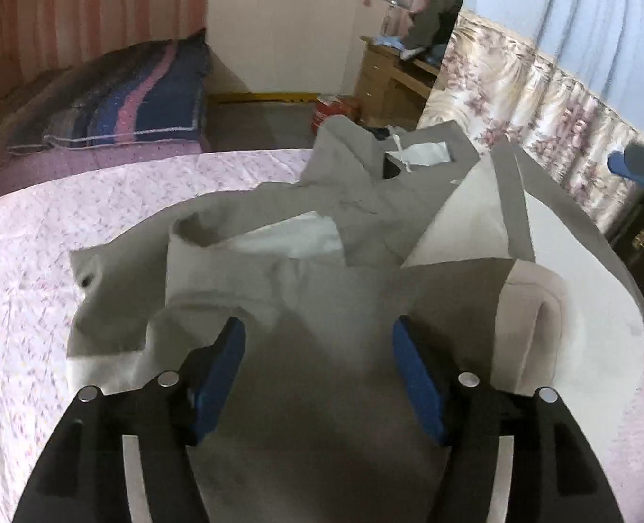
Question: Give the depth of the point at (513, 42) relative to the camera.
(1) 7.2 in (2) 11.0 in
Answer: 2

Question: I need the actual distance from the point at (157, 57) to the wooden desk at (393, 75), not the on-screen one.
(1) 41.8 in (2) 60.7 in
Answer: 2

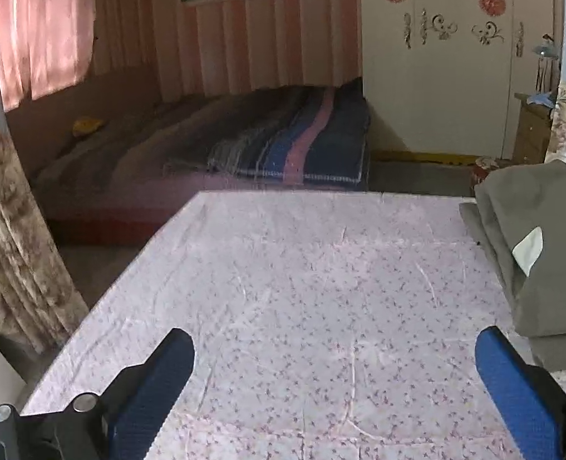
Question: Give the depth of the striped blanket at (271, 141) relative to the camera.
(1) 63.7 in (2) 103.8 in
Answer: 1

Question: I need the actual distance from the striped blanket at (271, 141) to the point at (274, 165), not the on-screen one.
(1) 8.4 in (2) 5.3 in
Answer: 1

